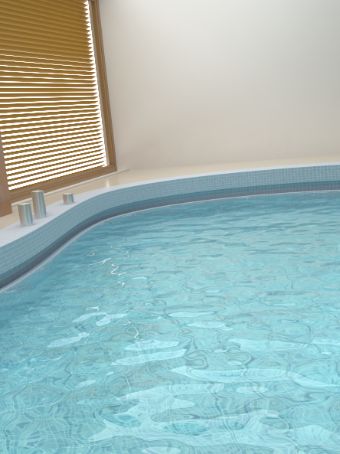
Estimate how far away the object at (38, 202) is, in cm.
647.6
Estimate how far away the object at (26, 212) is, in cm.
606.3
